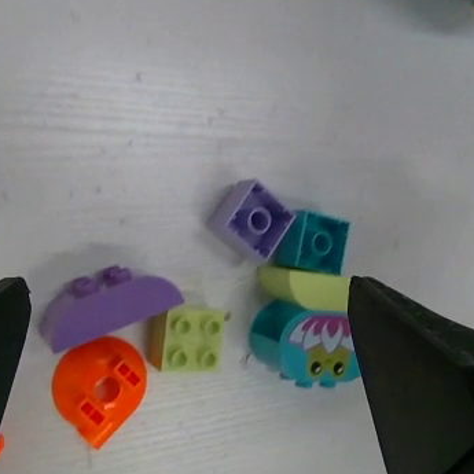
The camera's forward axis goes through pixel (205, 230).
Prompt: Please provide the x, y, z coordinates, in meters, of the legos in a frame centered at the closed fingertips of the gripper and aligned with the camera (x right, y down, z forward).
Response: 0.003, 0.038, 0.121

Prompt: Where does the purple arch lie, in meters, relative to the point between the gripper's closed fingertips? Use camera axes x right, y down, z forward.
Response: -0.037, 0.018, 0.090

